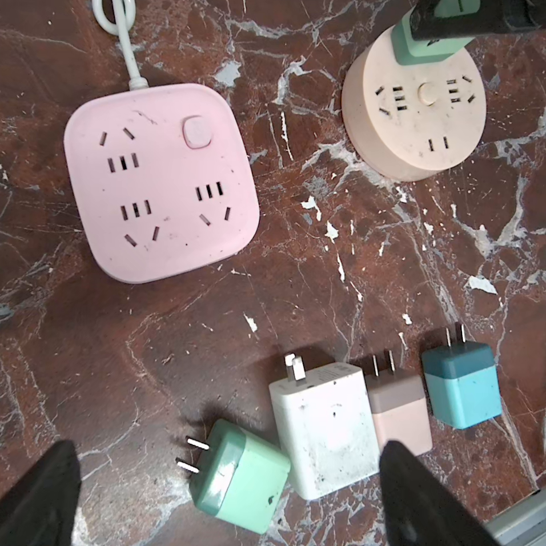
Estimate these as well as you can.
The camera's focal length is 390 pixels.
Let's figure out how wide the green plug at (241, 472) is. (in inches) approximately 1.9 inches
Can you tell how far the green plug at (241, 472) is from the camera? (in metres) approximately 0.211 metres
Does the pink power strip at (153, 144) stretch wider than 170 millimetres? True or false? false
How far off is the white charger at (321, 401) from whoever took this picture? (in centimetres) approximately 22.2 centimetres
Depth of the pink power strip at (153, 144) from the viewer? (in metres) approximately 0.214 metres
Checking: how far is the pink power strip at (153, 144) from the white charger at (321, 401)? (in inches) approximately 6.6 inches
